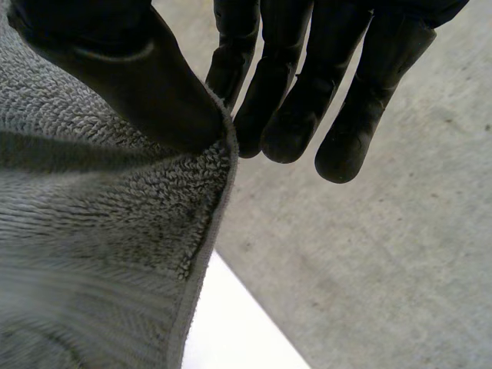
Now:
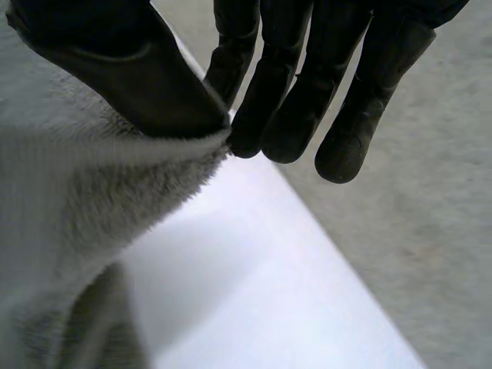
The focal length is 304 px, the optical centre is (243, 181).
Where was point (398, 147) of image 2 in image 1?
[297, 218]
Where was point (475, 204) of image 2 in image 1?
[355, 260]
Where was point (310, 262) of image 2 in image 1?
[234, 321]
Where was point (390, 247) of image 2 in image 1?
[302, 300]
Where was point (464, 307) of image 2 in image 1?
[360, 344]
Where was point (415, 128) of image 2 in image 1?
[307, 203]
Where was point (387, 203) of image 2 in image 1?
[295, 263]
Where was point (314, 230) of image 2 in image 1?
[239, 292]
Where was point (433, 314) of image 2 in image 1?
[340, 355]
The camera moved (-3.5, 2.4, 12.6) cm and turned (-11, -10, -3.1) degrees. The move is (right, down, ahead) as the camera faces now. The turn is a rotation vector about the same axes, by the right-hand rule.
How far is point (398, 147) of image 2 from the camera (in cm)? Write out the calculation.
Same point in image 1: (297, 218)
Lens distortion: small
With the camera's turn undone = (297, 218) rotated by (11, 10, 3.1) degrees = (353, 164)
Parallax in x = 353 − 398 = -45 px
Pixels from centre = 353 − 243 = 110 px
Depth = (focal length × move right − pixels from centre × move ahead) ÷ parallax = (304 × (-3.5) − 110 × 12.6) ÷ (-45) = (-1064 − 1386) ÷ (-45) = -2450 ÷ (-45) = 54.4 cm
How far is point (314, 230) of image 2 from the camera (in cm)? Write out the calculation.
Same point in image 1: (239, 292)
Lens distortion: small
With the camera's turn undone = (239, 292) rotated by (11, 10, 3.1) degrees = (287, 231)
Parallax in x = 287 − 314 = -27 px
Pixels from centre = 287 − 243 = 44 px
Depth = (focal length × move right − pixels from centre × move ahead) ÷ parallax = (304 × (-3.5) − 44 × 12.6) ÷ (-27) = (-1064 − 554.4) ÷ (-27) = -1618.4 ÷ (-27) = 59.9 cm
